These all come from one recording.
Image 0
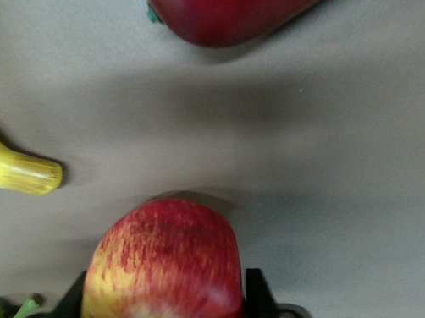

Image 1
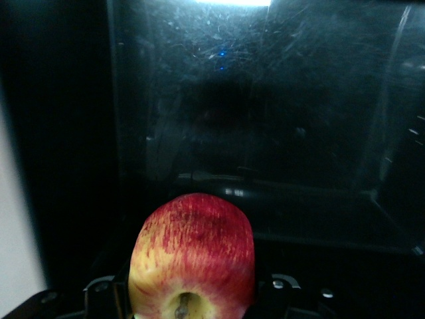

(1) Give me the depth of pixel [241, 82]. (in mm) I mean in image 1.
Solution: 187
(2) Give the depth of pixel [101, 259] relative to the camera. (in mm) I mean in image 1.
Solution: 196
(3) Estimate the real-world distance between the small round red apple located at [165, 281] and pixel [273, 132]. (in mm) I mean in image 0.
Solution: 79
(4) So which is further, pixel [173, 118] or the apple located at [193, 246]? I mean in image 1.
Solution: pixel [173, 118]
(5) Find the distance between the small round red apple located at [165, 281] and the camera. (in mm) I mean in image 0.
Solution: 109
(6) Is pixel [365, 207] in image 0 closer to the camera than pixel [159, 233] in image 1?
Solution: no
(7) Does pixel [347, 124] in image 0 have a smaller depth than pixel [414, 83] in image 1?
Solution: yes
